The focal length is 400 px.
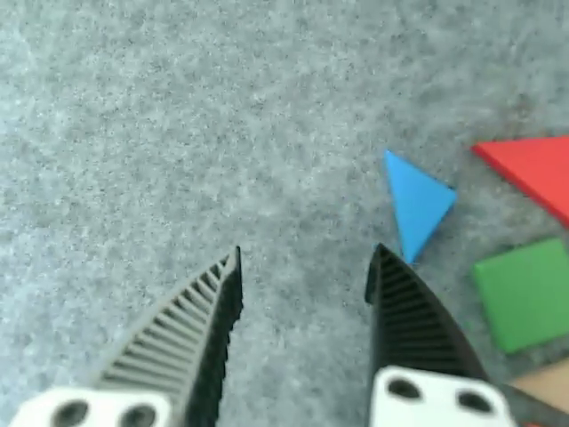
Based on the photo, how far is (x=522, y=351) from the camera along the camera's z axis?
0.152m

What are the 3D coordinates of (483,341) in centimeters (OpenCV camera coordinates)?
(7.8, 5.0, 15.3)

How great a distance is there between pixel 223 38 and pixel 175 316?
127mm

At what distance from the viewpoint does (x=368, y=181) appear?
0.535 ft

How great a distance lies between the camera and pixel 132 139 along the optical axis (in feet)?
0.565

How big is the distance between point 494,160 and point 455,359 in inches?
3.84

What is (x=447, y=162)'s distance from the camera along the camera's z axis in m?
0.163

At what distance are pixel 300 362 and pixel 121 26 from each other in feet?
0.529

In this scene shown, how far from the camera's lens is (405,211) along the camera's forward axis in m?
0.154

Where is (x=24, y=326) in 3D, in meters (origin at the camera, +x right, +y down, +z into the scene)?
(-0.103, 0.048, 0.166)

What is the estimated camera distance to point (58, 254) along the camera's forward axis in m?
0.169

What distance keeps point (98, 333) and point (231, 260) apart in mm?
82

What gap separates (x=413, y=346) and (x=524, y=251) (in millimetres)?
86

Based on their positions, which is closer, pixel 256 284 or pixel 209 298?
pixel 209 298

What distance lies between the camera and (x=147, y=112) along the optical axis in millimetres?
174

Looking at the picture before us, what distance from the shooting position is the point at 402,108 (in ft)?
0.547

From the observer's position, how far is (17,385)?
16.3 centimetres

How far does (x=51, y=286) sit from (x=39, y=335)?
0.020m

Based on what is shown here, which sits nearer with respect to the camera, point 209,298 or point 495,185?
point 209,298

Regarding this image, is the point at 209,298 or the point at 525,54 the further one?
the point at 525,54

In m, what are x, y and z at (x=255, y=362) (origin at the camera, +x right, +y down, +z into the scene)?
(-0.008, 0.060, 0.158)
